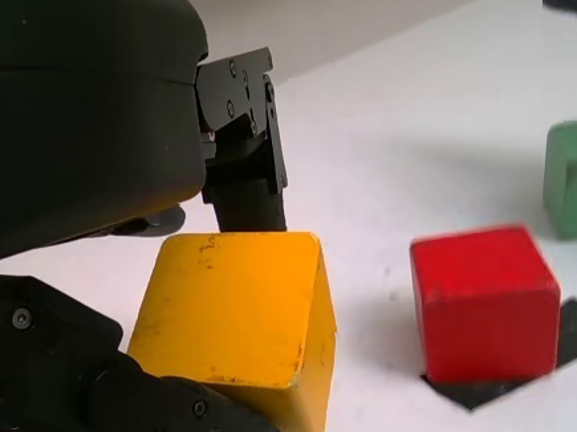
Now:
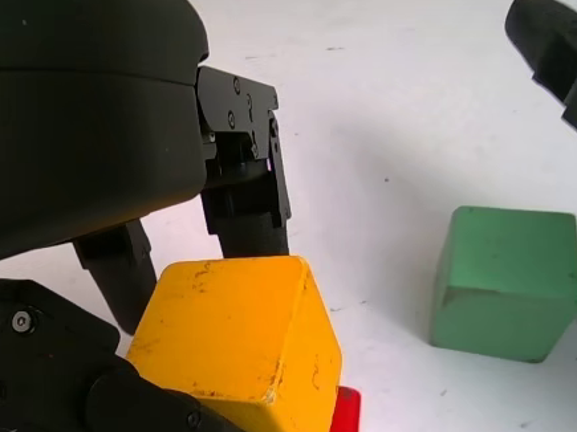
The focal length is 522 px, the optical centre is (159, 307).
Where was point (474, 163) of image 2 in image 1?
[543, 117]
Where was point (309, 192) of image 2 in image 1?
[402, 162]
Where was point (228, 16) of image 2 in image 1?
[287, 81]
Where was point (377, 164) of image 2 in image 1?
[455, 135]
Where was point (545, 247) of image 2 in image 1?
out of view
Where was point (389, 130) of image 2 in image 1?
[456, 114]
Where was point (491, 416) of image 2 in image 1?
out of view
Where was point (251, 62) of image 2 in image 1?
[317, 102]
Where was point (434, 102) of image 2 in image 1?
[489, 91]
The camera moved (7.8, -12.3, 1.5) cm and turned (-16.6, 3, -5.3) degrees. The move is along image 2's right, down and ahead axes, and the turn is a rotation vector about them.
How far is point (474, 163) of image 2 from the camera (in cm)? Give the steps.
Same point in image 1: (543, 117)
Lens distortion: small
Without the rotation = (543, 117) rotated by (16.6, -3, 5.3) degrees = (581, -25)
Shift in y = -25 - 163 = -188 px
Pixels from centre = -25 - 307 = -332 px
Depth = (focal length * move down - pixels from centre * move ahead) / shift = (522 * (-12.3) - (-332) * 1.5) / (-188) = (-6420.6 - (-498)) / (-188) = -5922.6 / (-188) = 31.5 cm
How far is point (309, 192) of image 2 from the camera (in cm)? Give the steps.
Same point in image 1: (402, 162)
Lens distortion: small
Without the rotation = (402, 162) rotated by (16.6, -3, 5.3) degrees = (419, 12)
Shift in y = 12 - 192 = -180 px
Pixels from centre = 12 - 307 = -295 px
Depth = (focal length * move down - pixels from centre * move ahead) / shift = (522 * (-12.3) - (-295) * 1.5) / (-180) = (-6420.6 - (-442.5)) / (-180) = -5978.1 / (-180) = 33.2 cm
